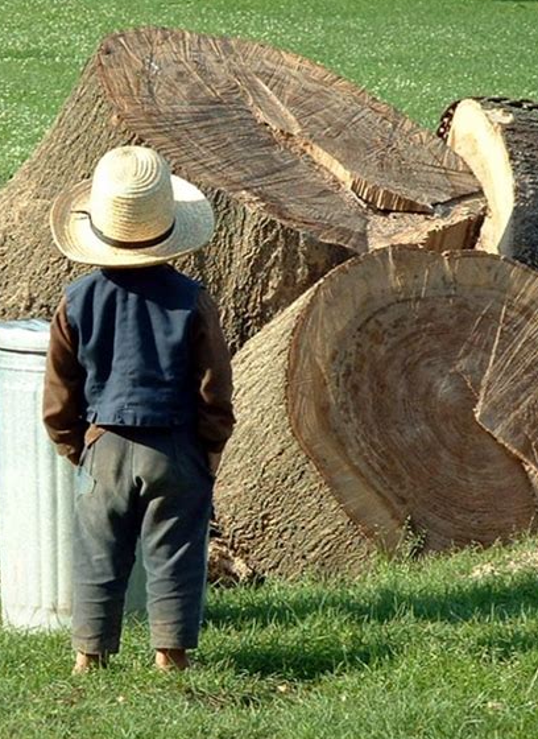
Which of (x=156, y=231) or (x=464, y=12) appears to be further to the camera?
(x=464, y=12)

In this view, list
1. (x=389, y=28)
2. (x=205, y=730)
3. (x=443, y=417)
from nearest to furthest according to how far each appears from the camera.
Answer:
(x=205, y=730), (x=443, y=417), (x=389, y=28)

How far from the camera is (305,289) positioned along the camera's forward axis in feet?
47.1

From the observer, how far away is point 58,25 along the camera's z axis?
49.4 meters

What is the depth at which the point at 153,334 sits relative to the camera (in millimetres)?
10085

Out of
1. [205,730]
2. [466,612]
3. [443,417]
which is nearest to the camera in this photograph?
[205,730]

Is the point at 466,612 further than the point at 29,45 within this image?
No

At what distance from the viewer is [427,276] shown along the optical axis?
44.2ft

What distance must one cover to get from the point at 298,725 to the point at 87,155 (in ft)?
18.2

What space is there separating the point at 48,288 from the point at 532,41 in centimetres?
3893

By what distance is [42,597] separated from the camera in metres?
11.7

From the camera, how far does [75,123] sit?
14726 millimetres

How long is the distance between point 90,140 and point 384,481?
2.22 metres

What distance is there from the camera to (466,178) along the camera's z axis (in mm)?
15607

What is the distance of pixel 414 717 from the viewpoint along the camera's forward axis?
9.52m

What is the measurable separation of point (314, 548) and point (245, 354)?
0.99 metres

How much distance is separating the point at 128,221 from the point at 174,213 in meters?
0.34

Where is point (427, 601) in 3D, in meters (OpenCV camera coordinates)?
(0.54, 0.78, 11.74)

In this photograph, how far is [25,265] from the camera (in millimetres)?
14873

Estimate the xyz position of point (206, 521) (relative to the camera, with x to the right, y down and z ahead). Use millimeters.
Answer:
(-187, 454, 10366)

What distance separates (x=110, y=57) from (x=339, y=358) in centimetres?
233

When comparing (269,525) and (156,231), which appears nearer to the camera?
(156,231)

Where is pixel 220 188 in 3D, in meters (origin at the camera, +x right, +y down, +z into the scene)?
(-0.19, -0.73, 13.96)
